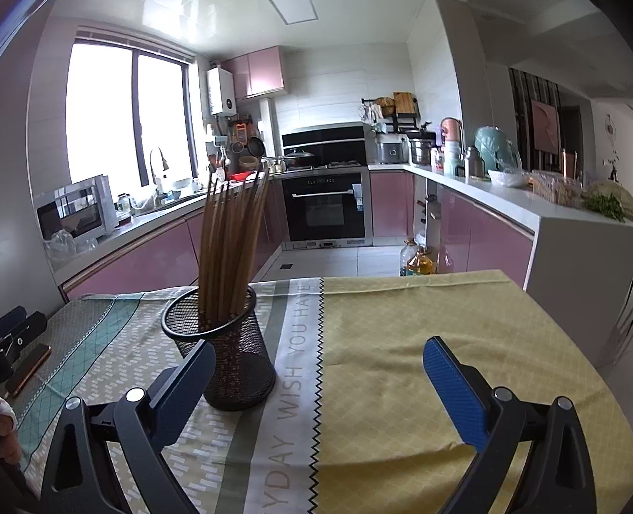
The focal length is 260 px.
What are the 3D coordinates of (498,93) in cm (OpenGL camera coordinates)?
(127.7, 118.8, -118.6)

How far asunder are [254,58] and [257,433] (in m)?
3.09

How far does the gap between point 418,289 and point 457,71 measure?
1720 mm

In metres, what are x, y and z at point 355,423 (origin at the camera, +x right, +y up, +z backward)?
(0.033, -0.138, -0.179)

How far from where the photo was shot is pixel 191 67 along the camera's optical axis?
5.876ft

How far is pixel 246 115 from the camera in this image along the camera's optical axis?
8.511ft

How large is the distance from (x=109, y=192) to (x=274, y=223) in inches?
66.50

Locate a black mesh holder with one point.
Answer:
[227,353]

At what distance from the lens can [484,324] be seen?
25.5 cm

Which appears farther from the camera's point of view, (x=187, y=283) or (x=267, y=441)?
(x=187, y=283)

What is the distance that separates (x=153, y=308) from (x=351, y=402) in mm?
367

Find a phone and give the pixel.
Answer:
(28,370)

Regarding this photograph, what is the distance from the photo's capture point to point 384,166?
2.13m

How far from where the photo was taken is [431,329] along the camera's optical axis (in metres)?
0.27

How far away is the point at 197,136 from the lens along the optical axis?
2091 mm

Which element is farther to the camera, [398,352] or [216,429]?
[398,352]

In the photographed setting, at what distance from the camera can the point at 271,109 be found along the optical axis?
253.8 centimetres

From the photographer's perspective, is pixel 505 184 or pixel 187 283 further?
pixel 187 283

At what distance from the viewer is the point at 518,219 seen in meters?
0.49
